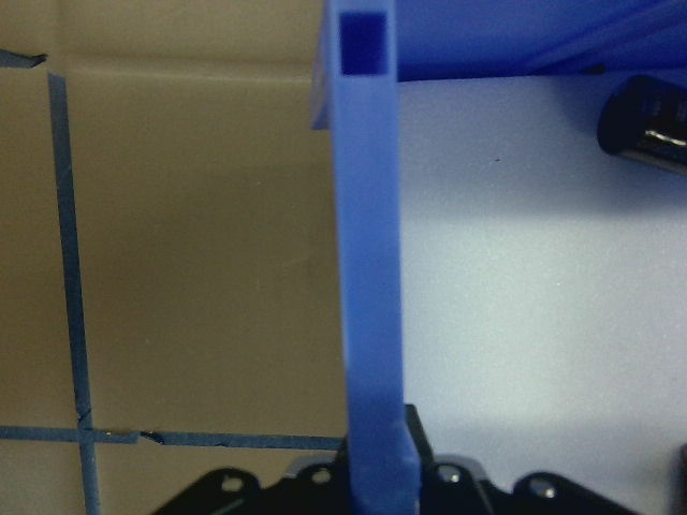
Is the separation between the spot at (256, 264) and the camera under 200 millimetres? Yes or no? no
Depth reading at the spot at (302, 184) in millimeters? Roughly is fine. 300 millimetres
How much distance separates the camera from the spot at (74, 373) in millimeters? Roughly is fine. 323 millimetres
From the camera, how far is the spot at (191, 332) in millimeters? Roughly is fine. 318 millimetres
Range to the spot at (250, 58) in millimeters? Roughly is fine. 285 millimetres
In this image, is the spot at (177, 261) over 620 millimetres away from the camera? Yes or no? no
What depth would a depth sensor at the camera report for the spot at (447, 362) in millimeters? Roughly is fine. 282 millimetres
